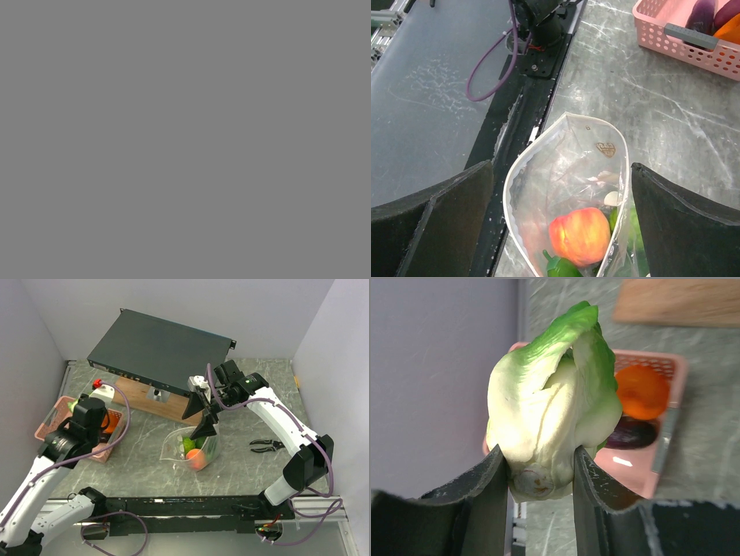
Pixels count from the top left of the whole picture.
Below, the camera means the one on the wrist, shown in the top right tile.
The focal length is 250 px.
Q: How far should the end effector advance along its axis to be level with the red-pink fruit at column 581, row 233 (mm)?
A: 23 mm
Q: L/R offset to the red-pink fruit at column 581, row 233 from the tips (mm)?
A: right 19 mm
